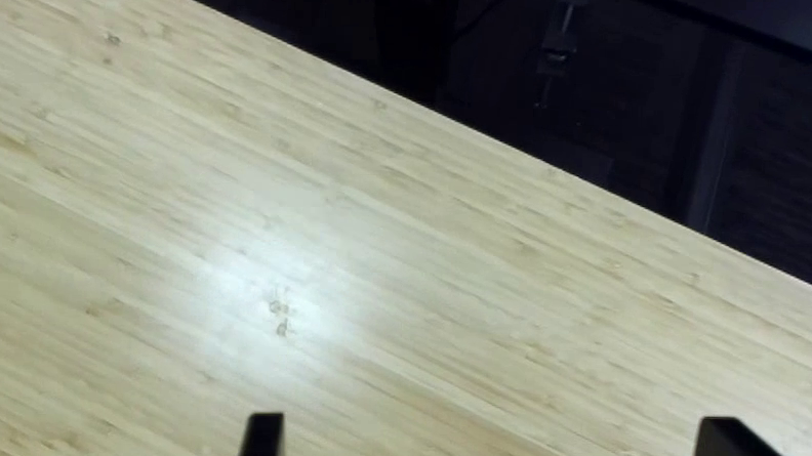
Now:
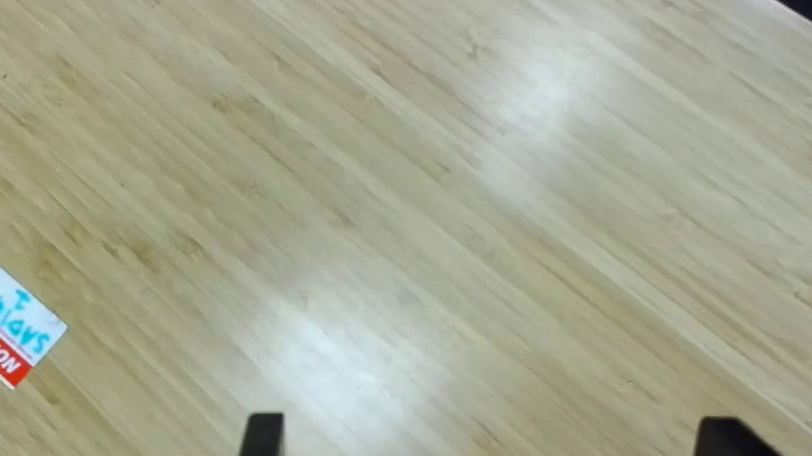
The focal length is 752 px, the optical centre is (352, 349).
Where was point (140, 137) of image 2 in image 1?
[39, 351]
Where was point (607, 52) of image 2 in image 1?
[362, 201]
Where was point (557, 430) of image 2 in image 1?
out of view
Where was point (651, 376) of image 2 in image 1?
[445, 439]
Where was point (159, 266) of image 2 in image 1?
[87, 447]
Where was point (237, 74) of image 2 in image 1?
[95, 282]
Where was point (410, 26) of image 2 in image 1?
[213, 212]
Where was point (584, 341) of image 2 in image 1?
[396, 426]
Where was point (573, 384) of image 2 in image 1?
out of view
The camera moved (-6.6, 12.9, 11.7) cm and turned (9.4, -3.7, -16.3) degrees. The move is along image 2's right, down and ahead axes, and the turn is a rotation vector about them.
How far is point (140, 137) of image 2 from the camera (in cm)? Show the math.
In image 1: (39, 351)
Lens distortion: small
Corrected for the turn = (39, 351) rotated by (-9.4, 3.7, 16.3) degrees = (87, 392)
Shift in y = 392 − 137 = 255 px
Pixels from centre = 392 − 349 = 43 px
Depth = (focal length × move down − pixels from centre × move ahead) ÷ shift = (752 × 12.9 − 43 × 11.7) ÷ 255 = (9700.8 − 503.1) ÷ 255 = 9197.7 ÷ 255 = 36.1 cm
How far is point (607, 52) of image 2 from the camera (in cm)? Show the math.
In image 1: (362, 201)
Lens distortion: small
Corrected for the turn = (362, 201) rotated by (-9.4, 3.7, 16.3) degrees = (433, 340)
Shift in y = 340 − 52 = 288 px
Pixels from centre = 340 − 349 = -9 px
Depth = (focal length × move down − pixels from centre × move ahead) ÷ shift = (752 × 12.9 − (-9) × 11.7) ÷ 288 = (9700.8 − (-105.3)) ÷ 288 = 9806.1 ÷ 288 = 34.0 cm
